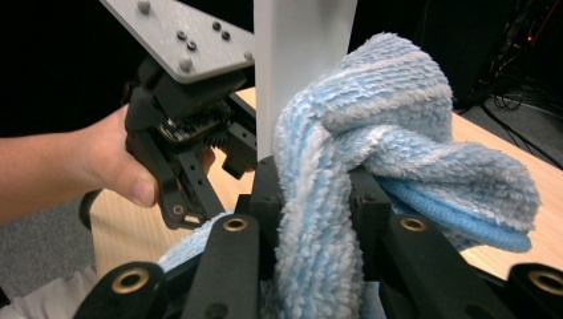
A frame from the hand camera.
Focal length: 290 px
[request] How far does the camera sit from the cloth seen at [371, 153]? I need it in inches. Format: JSON
[reply] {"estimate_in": 3.5}
[request] Camera-to-spot at [49, 247] range? I need it in inches. Format: JSON
[reply] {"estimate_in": 42.4}
[request] the depth at the spot at [458, 177]? I need it in inches. Format: JSON
[reply] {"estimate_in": 3.3}
[request] How far away from the viewer does the spot at [308, 271] sit? I need it in inches. Format: JSON
[reply] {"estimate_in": 2.7}
[request] how far between the cloth seen at [371, 153] and the spot at [359, 273]
I need it in inches. Format: JSON
[reply] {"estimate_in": 1.4}
